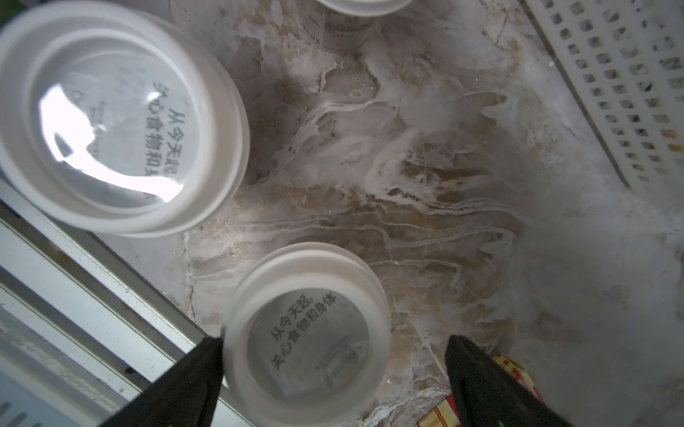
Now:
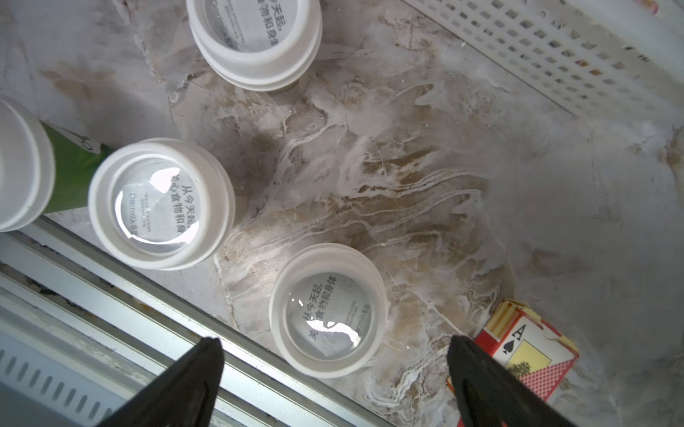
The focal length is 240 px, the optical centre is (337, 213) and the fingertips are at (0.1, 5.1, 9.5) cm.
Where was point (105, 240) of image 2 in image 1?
[3, 154]
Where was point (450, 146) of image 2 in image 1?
[500, 175]
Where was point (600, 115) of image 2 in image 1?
[646, 193]
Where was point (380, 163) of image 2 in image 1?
[422, 169]
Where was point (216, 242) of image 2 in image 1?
[204, 213]
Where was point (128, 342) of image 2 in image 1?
[26, 299]
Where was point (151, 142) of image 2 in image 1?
[144, 17]
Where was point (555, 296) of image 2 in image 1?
[546, 362]
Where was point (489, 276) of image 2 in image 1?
[492, 326]
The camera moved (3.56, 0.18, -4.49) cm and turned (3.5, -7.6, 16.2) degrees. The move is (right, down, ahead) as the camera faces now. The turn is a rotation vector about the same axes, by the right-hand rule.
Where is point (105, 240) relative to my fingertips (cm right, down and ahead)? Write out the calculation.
In image 1: (3, 154)
Lens distortion: small
Without the rotation = (3, 154) rotated by (-3.5, 7.6, -16.2) degrees = (82, 253)
Shift in x = 82 - 105 = -23 px
Pixels from centre = 82 - 337 = -255 px
Depth = (focal length × move right - pixels from centre × move ahead) / shift = (240 × 3.56 - (-255) × (-4.49)) / (-23) = (854.4 - 1144.95) / (-23) = -290.55 / (-23) = 12.6 cm
Right of the camera = (x - centre x) × depth / focal length = (105 - 337) × 12.6 / 240 = -12.2 cm
Down from the camera = (y - centre y) × depth / focal length = (240 - 213) × 12.6 / 240 = 1.4 cm
From the fingertips = (right, down, depth) - fingertips = (-12.2, 1.4, 12.6) - (0.1, 5.1, 9.5) = (-12.3, -3.7, 3.1) cm
Between the fingers? no
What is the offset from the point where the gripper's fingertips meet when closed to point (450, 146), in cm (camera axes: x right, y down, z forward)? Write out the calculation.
In image 1: (500, 175)
Lens distortion: small
Without the rotation = (500, 175) rotated by (-3.5, 7.6, -16.2) degrees = (531, 134)
Shift in x = 531 - 450 = 81 px
Pixels from centre = 531 - 337 = 194 px
Depth = (focal length × move right - pixels from centre × move ahead) / shift = (240 × 3.56 - 194 × (-4.49)) / 81 = (854.4 - (-871.06)) / 81 = 1725.46 / 81 = 21.3 cm
Right of the camera ≈ 10.0 cm
Down from the camera ≈ -5.5 cm
From the fingertips = (right, down, depth) - fingertips = (10.0, -5.5, 21.3) - (0.1, 5.1, 9.5) = (9.9, -10.6, 11.8) cm
Between the fingers? no
